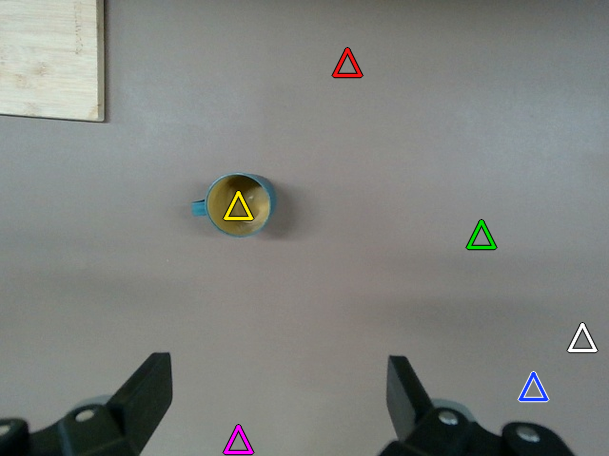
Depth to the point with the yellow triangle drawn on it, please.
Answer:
Roughly 55.6 cm from the viewpoint.
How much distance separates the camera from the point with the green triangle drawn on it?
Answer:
Somewhere near 55.4 cm.
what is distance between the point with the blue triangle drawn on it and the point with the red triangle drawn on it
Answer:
Estimated: 58.6 cm.
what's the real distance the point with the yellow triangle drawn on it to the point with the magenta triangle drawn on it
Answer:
It comes to 40.1 cm.
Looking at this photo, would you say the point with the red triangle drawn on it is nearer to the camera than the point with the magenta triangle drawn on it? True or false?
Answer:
true
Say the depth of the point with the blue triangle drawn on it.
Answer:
The point with the blue triangle drawn on it sits about 59.2 cm away.
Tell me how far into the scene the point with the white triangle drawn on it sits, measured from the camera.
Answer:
That's 57.7 cm.
